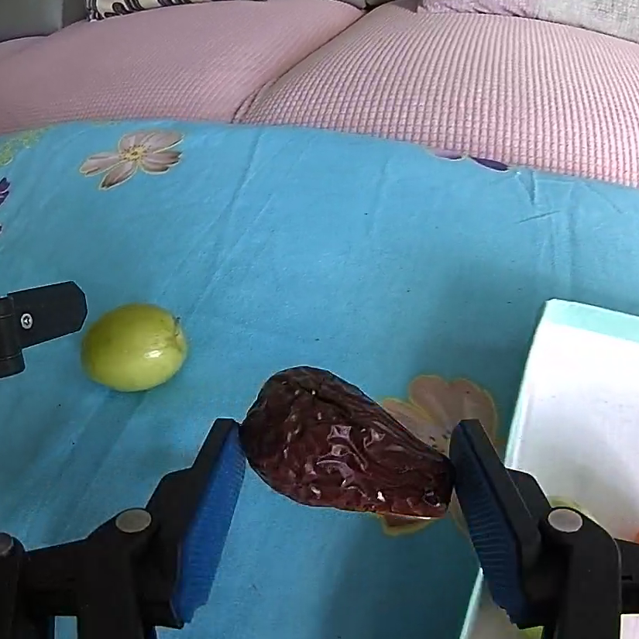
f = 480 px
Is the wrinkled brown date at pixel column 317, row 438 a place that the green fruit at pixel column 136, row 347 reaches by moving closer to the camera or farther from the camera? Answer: Closer
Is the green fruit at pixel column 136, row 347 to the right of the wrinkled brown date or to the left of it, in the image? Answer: Left
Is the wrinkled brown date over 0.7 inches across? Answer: Yes
